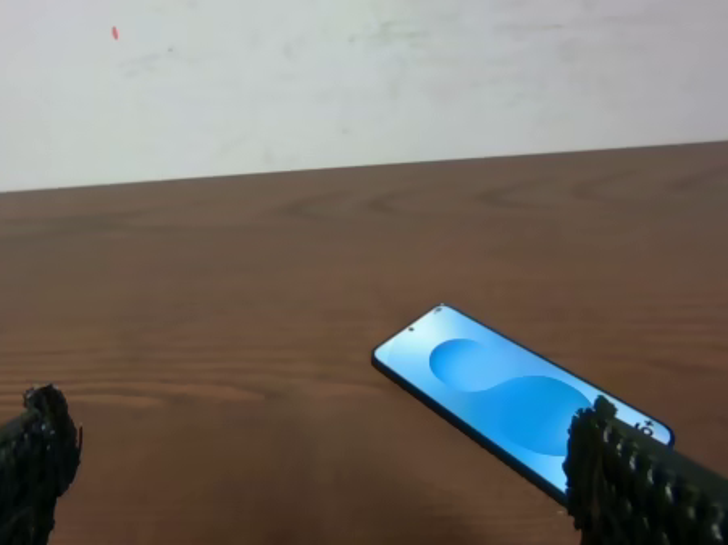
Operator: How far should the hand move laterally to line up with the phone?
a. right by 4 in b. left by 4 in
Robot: a
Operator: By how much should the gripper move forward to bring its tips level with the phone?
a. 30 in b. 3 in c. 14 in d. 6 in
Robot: d
